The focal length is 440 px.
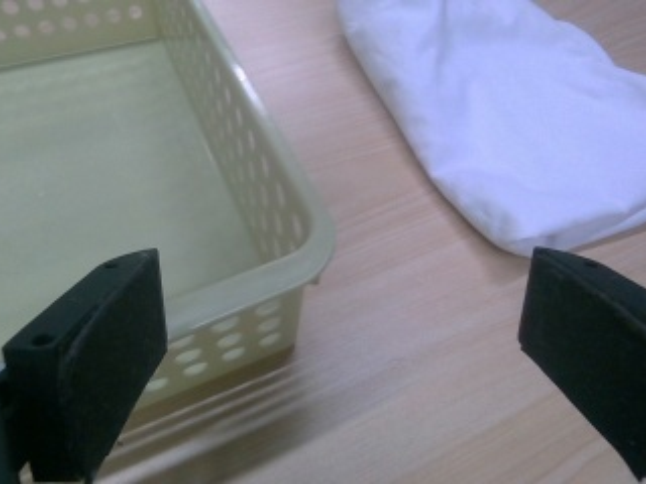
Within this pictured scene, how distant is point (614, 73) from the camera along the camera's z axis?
0.955 feet

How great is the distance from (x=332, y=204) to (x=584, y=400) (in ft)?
0.576

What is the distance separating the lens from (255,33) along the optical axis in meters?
0.338

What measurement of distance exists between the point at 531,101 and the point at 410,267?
148mm

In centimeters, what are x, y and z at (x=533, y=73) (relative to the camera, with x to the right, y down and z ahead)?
(14.1, -11.3, 30.0)

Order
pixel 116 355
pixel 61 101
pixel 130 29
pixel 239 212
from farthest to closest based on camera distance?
pixel 130 29, pixel 61 101, pixel 239 212, pixel 116 355

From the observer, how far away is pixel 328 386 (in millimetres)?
186

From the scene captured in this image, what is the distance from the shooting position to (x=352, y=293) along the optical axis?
21.3 cm

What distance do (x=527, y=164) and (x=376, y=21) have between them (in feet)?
0.451

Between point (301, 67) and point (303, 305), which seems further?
point (301, 67)

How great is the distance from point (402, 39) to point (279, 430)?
241 millimetres

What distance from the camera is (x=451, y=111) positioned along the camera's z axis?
0.875 feet

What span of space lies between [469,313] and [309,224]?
0.114 meters

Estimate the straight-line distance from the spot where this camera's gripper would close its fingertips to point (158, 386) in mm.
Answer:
91

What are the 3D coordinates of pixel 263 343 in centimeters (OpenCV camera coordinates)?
(-2.4, 4.1, 17.3)

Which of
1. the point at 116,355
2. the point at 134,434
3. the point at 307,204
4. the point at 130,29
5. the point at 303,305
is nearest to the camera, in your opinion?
the point at 116,355

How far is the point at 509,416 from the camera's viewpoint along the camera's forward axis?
7.28 inches

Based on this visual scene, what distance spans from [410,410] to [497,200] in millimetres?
113

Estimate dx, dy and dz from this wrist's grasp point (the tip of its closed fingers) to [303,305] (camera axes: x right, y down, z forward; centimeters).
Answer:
(-1.3, 2.2, 9.3)

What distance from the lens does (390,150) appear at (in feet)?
0.893

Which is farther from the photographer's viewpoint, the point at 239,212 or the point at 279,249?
the point at 239,212

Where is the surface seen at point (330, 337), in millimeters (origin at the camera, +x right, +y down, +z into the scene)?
(3, 43, 199)

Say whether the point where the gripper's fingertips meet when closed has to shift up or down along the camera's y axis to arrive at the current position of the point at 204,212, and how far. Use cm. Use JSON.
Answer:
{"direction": "up", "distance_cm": 2.3}

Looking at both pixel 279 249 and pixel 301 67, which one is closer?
pixel 279 249

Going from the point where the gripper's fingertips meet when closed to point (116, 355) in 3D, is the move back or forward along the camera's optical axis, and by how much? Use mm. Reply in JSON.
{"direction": "back", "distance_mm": 41}

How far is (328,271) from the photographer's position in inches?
8.62

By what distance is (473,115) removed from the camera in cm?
27.2
